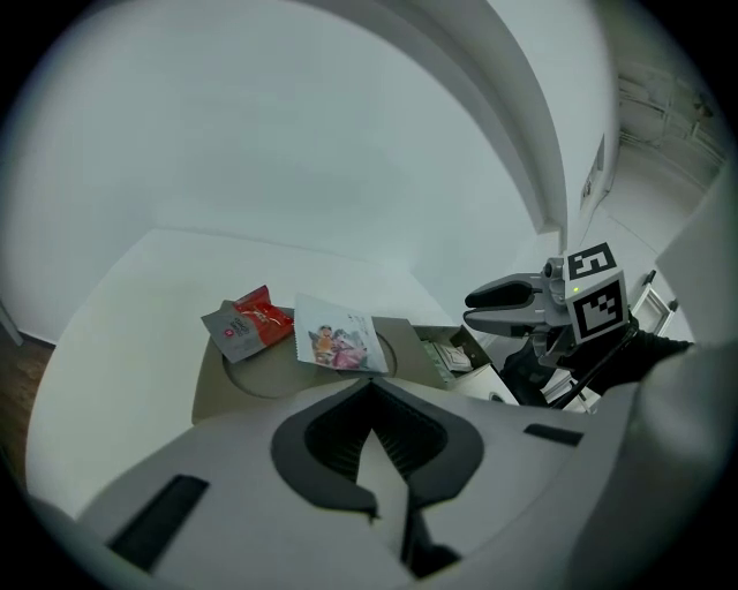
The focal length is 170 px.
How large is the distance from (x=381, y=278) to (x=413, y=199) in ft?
0.844

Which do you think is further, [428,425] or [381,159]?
[381,159]

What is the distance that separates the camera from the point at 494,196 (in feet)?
1.884

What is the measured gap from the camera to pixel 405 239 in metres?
0.562

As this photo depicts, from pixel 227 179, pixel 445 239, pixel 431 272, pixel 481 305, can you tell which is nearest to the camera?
pixel 481 305

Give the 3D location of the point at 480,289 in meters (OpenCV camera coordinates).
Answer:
(0.165, -0.007, 0.232)

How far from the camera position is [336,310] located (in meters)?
0.193

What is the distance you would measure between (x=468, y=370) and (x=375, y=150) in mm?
547

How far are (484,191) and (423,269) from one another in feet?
1.308

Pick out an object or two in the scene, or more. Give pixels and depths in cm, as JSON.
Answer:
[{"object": "white picture packet", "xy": [336, 342], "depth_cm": 16.4}, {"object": "red packet", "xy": [249, 325], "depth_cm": 13.8}]

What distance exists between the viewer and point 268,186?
316 millimetres

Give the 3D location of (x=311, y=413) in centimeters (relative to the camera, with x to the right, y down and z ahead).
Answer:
(-2.4, 5.0, 6.4)

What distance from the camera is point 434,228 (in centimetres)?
57.6

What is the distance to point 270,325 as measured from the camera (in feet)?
0.484

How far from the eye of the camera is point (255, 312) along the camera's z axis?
14.8 centimetres

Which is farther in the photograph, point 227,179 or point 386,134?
point 386,134

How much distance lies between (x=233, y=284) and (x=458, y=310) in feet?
4.010

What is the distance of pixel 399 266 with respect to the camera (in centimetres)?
63.8
